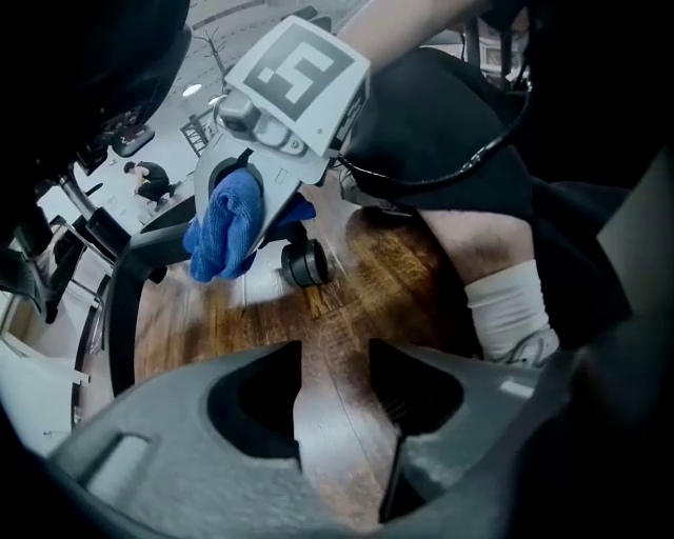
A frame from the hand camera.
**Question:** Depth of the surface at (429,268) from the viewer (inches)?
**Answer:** Approximately 7.7 inches.

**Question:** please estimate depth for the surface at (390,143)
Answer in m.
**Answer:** Maybe 0.143 metres.

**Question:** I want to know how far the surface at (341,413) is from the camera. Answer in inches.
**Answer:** It's 5.0 inches away.

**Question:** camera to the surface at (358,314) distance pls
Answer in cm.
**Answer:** Approximately 18.5 centimetres.

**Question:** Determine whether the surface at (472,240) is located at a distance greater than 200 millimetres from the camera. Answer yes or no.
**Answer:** No.

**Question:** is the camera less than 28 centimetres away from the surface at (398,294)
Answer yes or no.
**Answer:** Yes.

